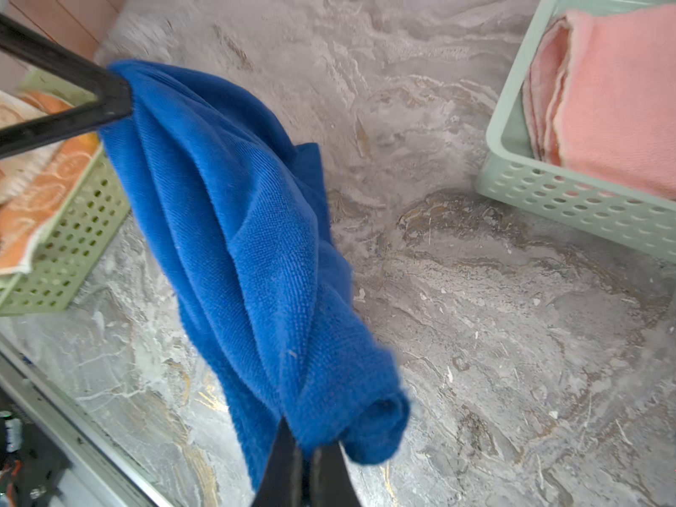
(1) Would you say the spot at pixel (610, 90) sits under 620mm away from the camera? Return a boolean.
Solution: true
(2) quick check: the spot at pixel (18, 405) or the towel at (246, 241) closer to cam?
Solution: the towel at (246, 241)
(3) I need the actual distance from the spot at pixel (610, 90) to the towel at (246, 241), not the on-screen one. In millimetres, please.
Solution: roughly 360mm
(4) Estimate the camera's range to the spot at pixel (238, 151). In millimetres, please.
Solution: roughly 130mm
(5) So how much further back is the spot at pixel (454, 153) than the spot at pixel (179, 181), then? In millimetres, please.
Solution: roughly 194mm
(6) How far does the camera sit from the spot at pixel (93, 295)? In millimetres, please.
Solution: roughly 345mm
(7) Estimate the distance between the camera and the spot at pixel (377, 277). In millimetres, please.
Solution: roughly 302mm
